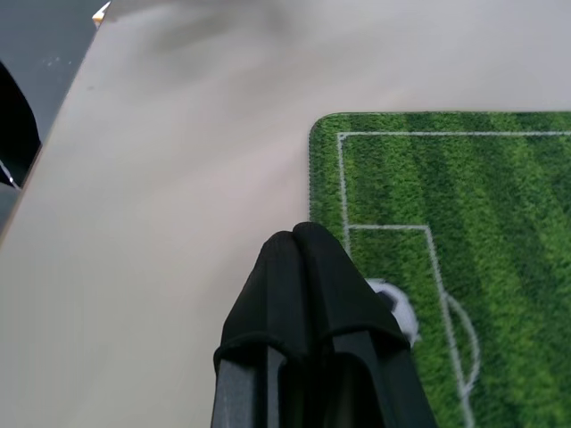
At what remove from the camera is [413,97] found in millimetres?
163

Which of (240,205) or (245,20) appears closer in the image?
(240,205)

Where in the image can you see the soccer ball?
(398,308)

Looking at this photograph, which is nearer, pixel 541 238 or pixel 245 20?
pixel 541 238

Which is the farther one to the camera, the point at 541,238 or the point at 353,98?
the point at 353,98

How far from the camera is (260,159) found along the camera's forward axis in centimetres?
14.8

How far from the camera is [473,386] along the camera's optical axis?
9.9 cm

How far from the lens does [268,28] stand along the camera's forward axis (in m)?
0.20

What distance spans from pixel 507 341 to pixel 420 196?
0.05 meters

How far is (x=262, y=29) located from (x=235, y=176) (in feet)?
0.36

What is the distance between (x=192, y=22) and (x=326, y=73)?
9.3 centimetres

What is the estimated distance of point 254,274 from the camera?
0.08 m

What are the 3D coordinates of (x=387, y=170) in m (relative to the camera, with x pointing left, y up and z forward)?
(-0.042, 0.017, 0.138)

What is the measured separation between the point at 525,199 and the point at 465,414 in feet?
0.26

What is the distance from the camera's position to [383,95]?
16.4 cm

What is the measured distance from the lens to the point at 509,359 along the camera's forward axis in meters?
0.10

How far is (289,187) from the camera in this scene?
13.8 cm

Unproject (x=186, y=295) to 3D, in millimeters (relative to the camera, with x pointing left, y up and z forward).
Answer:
(32, -28, 119)
